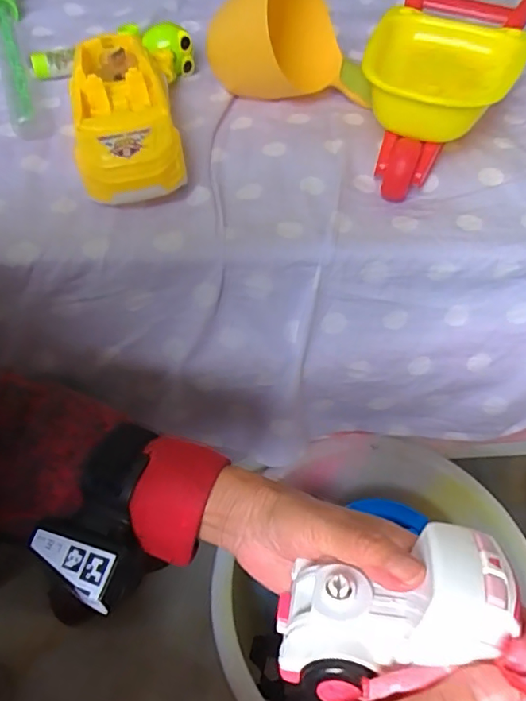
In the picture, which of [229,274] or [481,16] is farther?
[481,16]

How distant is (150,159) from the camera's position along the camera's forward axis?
0.401m

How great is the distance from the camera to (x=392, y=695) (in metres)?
0.206

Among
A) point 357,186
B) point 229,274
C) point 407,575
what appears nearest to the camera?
point 407,575

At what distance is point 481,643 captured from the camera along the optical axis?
202mm

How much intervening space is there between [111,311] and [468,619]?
1.095 ft

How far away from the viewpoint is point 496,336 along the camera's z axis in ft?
1.607

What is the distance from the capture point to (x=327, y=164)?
483 millimetres

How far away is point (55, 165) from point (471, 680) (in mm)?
457

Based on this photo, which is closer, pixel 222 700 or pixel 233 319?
pixel 233 319

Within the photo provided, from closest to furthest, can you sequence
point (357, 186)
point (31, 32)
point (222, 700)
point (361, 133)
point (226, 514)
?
point (226, 514) < point (357, 186) < point (361, 133) < point (31, 32) < point (222, 700)

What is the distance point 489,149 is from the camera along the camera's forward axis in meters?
0.508

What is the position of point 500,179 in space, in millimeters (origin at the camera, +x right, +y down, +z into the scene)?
(219, -158, 481)

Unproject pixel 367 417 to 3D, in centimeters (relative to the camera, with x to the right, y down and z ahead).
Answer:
(10.9, 7.0, 54.8)

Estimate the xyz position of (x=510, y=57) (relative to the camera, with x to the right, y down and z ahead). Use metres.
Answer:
(0.233, -0.276, 0.492)

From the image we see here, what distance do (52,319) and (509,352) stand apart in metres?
0.413

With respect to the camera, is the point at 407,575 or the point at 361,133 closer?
the point at 407,575

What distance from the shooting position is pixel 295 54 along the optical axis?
20.08 inches

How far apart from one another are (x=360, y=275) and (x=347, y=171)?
10.9 cm

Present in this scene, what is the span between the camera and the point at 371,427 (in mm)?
561

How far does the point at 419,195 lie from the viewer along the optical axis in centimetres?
47.4

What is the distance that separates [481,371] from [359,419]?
0.128m

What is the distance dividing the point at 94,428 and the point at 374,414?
0.311m
